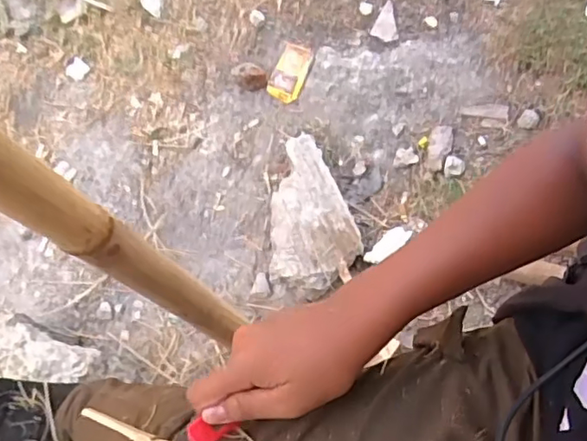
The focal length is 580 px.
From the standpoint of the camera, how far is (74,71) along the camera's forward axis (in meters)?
1.24

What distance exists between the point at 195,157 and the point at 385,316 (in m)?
0.74

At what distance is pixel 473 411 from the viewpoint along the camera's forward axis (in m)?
0.40

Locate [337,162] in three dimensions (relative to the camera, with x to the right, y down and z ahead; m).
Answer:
(0.080, -0.093, 1.012)

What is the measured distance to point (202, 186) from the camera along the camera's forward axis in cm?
107.6

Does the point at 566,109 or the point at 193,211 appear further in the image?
the point at 193,211

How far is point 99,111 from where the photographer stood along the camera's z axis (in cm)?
119.3

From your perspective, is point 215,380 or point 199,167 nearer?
point 215,380

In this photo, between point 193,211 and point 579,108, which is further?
point 193,211

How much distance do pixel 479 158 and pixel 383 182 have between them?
0.16m

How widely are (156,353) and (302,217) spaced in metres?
0.32

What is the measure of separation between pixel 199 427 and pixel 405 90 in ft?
2.46

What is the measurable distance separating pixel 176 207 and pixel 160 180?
0.223 ft

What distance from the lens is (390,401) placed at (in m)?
0.43

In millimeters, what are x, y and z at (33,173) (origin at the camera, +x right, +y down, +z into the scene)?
(-163, -26, 422)

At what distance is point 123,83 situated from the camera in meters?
1.21

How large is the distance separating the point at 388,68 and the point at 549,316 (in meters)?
0.71

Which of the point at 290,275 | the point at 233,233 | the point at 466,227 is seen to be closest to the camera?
the point at 466,227

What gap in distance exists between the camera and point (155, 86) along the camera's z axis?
1185 millimetres

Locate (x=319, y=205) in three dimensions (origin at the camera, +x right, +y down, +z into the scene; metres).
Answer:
(0.045, -0.019, 0.920)

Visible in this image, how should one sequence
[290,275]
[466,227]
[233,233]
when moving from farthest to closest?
[233,233] > [290,275] > [466,227]

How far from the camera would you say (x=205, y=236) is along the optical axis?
1029 millimetres

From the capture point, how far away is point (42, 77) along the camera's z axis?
1.26 metres
